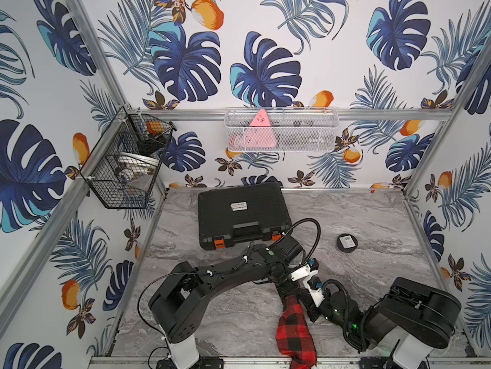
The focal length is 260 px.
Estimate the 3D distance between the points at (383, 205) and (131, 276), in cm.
112.5
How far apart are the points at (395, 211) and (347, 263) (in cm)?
38.2
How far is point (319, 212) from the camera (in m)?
1.16
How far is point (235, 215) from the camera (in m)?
1.07
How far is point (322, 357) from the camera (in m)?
0.79
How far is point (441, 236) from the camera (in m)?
1.02
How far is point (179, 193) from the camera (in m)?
1.24
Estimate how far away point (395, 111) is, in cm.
95.9
